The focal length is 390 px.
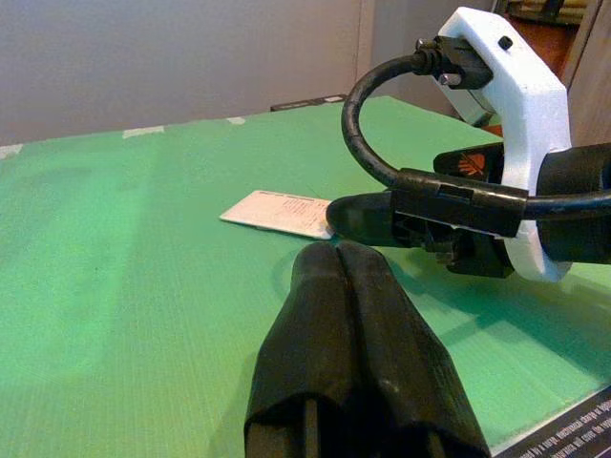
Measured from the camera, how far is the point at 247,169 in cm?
35.5

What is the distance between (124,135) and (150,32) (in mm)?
256

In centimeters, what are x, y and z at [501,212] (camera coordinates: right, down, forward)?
(5.6, -0.5, 11.5)

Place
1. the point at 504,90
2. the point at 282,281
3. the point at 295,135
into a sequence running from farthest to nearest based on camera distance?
1. the point at 295,135
2. the point at 282,281
3. the point at 504,90

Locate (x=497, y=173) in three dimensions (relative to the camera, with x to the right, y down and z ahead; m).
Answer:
(0.079, -0.024, 0.164)

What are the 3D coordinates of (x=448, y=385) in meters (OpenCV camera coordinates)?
(0.022, 0.025, 0.061)

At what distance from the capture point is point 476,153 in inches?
6.80

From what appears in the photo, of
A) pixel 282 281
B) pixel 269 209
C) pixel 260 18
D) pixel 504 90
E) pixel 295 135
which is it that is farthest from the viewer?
pixel 260 18

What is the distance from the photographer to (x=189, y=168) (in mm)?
356

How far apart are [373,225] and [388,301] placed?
0.432 feet

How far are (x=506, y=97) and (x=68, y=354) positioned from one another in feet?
0.720

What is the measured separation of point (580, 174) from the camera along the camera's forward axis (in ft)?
0.446

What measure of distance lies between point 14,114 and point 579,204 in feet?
2.206

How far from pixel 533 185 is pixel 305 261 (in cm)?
10.4

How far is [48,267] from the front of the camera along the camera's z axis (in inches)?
9.27

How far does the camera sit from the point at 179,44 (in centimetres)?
62.0

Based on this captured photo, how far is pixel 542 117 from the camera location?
0.144m

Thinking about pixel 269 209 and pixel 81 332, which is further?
pixel 269 209

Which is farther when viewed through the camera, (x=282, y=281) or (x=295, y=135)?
(x=295, y=135)

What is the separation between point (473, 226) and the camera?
0.119 metres

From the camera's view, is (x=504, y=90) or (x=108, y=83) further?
(x=108, y=83)

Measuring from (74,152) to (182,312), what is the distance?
0.919 ft

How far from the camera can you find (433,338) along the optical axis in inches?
2.65
